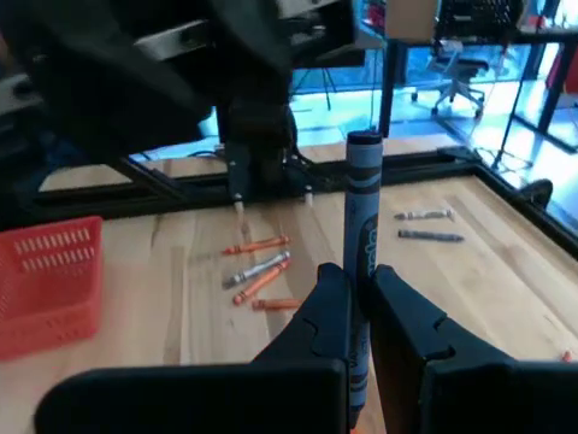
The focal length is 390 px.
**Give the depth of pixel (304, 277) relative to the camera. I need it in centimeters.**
Approximately 47.4 cm.

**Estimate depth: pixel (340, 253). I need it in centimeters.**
It's about 50.7 cm away.

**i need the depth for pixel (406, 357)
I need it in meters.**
Approximately 0.065 m.

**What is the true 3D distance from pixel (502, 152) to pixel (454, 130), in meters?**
About 0.500 m, straight-line.

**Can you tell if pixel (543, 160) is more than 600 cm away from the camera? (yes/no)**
No

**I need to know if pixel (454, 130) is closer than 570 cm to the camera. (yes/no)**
Yes

